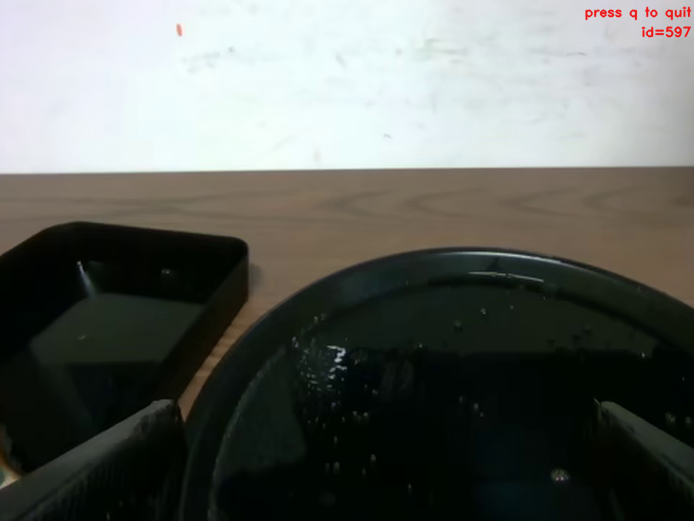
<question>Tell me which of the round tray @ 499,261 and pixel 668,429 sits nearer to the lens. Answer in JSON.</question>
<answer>{"answer": "pixel 668,429"}</answer>
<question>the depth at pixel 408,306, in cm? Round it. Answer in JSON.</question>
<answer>{"answer_cm": 37}</answer>
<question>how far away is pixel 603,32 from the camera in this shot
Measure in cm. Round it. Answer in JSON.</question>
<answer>{"answer_cm": 51}</answer>
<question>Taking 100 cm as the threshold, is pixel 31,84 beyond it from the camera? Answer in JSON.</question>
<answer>{"answer": false}</answer>
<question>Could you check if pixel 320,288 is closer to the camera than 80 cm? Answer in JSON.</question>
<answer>{"answer": true}</answer>
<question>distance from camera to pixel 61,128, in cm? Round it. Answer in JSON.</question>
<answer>{"answer_cm": 61}</answer>
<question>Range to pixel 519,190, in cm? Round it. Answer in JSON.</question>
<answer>{"answer_cm": 53}</answer>
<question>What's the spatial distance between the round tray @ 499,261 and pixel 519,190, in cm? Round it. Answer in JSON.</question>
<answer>{"answer_cm": 18}</answer>
